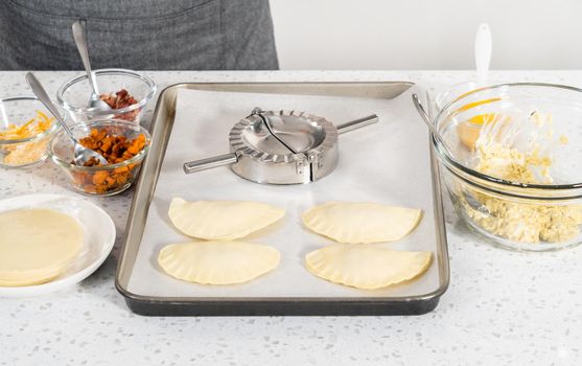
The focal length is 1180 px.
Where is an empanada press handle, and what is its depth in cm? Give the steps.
Pixel: (210, 162)
Opposite edges: (184, 168), (236, 157)
Span in the image = sqrt((236 - 184)^2 + (168 - 157)^2) = 53 px
Real span ≈ 5.8 cm
Distance = focal length * real span / span in the image = 1180 * 5.8 / 53 = 129.1 cm
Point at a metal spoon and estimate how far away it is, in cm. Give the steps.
Pixel: (50, 106)
Opposite edges: (26, 73), (101, 164)
Span in the image = sqrt((101 - 26)^2 + (164 - 73)^2) = 118 px
Real span ≈ 12.8 cm
Distance = focal length * real span / span in the image = 1180 * 12.8 / 118 = 128.0 cm
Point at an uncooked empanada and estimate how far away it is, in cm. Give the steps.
Pixel: (217, 261)
Opposite edges: (158, 261), (278, 260)
Span in the image = sqrt((278 - 158)^2 + (261 - 260)^2) = 120 px
Real span ≈ 11.7 cm
Distance = focal length * real span / span in the image = 1180 * 11.7 / 120 = 115.0 cm
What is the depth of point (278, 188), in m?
1.285
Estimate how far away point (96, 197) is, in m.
1.283
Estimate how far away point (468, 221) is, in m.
1.210
